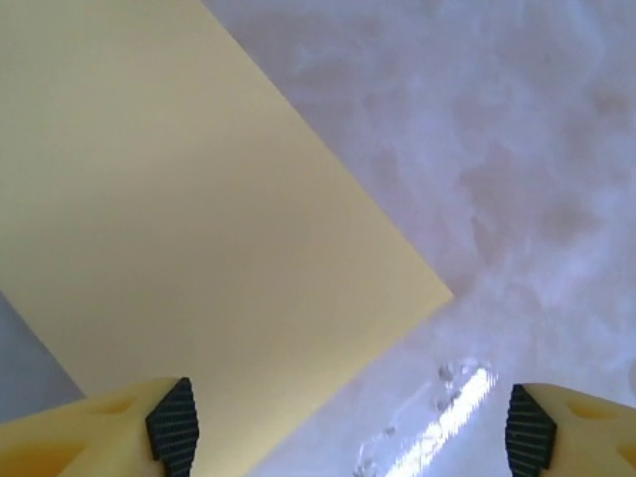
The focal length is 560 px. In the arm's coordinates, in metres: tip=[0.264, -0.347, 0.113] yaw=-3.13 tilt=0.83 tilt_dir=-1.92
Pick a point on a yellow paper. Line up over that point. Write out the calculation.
Yellow paper: pixel (152, 207)
Where the gripper would land: (243, 393)
Error right in the picture ≈ -0.033 m
Error up in the picture ≈ 0.058 m
Picture right, in the arm's axes = (cos(yaw), sin(yaw)) = (cos(-3.13), sin(-3.13)) = (-1.000, -0.012)
Picture up, in the arm's axes = (-sin(yaw), cos(yaw)) = (0.012, -1.000)
Move = error right × picture right + error up × picture up = -0.033 × (-1.000, -0.012) + 0.058 × (0.012, -1.000) = (0.034, -0.058) m
Goal = tip + move = (0.264, -0.347) + (0.034, -0.058) = (0.298, -0.405) m
Length of the move = √(0.034² + (-0.058)²) = 0.067 m
Lined up before the move (within 0.02 m)? 0.067 ≥ 0.02, so no
